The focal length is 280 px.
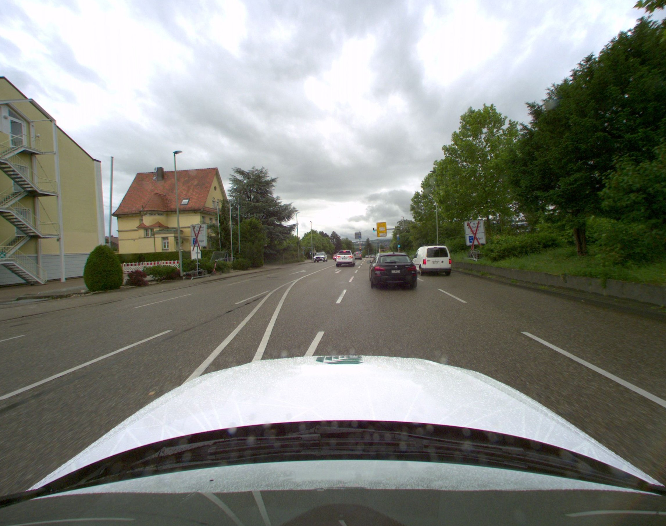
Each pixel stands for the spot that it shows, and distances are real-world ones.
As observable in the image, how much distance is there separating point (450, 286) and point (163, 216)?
4520cm

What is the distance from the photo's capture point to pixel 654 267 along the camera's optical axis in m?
7.50

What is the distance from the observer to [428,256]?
53.1ft

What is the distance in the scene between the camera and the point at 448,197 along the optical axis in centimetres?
1957

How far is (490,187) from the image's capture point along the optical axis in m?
19.7

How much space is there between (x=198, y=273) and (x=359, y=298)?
53.2 feet

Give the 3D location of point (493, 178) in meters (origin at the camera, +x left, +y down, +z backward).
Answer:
(-11.95, -6.21, -20.57)

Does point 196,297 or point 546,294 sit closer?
point 546,294

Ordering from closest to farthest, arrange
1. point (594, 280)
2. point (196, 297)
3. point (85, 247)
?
point (594, 280), point (196, 297), point (85, 247)

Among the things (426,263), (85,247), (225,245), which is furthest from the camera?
(225,245)

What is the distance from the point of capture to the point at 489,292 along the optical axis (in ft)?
32.0

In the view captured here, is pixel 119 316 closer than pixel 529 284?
Yes

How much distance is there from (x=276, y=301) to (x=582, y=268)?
970cm

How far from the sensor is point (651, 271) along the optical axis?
667cm

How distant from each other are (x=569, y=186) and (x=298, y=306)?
977 cm

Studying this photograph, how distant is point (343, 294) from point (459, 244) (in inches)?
609

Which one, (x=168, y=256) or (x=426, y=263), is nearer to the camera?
(x=426, y=263)

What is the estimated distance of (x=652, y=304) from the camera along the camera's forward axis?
666cm

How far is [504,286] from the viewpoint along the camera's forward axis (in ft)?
37.3

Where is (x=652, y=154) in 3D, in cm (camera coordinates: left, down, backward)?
(-794, -266, -681)

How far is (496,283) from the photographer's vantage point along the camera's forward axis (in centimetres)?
1251

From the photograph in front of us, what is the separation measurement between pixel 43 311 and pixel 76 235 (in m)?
19.9

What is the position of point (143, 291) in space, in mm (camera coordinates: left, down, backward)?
(9955, 1437, -14998)
